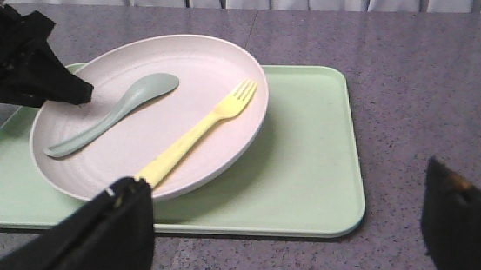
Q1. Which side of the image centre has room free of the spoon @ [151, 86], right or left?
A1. Right

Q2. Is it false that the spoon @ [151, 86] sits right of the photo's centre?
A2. Yes

